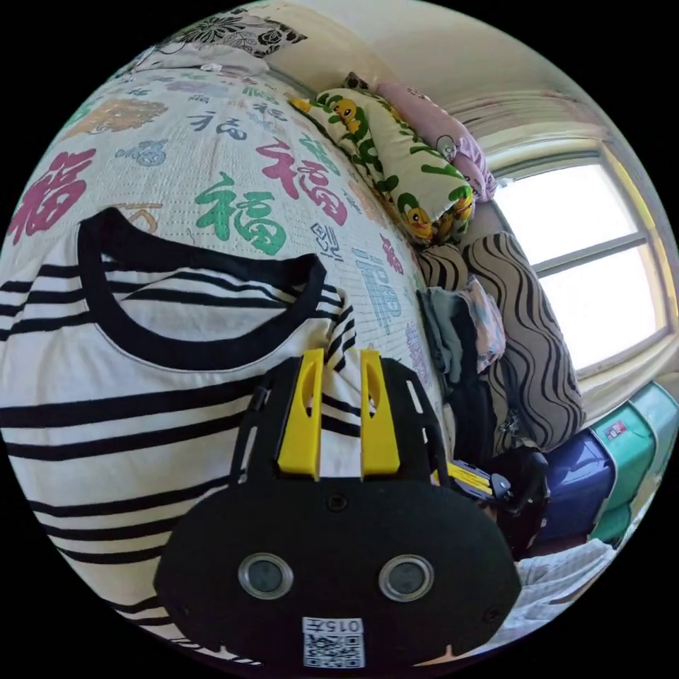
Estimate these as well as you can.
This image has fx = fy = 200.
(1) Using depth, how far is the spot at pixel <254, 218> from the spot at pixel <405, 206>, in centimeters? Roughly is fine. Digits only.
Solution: 80
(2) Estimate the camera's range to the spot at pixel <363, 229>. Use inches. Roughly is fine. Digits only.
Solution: 19
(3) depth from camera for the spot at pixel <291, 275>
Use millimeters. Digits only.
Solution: 214
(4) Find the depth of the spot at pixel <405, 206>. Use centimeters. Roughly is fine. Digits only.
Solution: 73
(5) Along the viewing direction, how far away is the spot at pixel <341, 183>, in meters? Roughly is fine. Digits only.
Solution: 0.47
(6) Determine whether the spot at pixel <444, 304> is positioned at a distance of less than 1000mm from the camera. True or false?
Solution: true
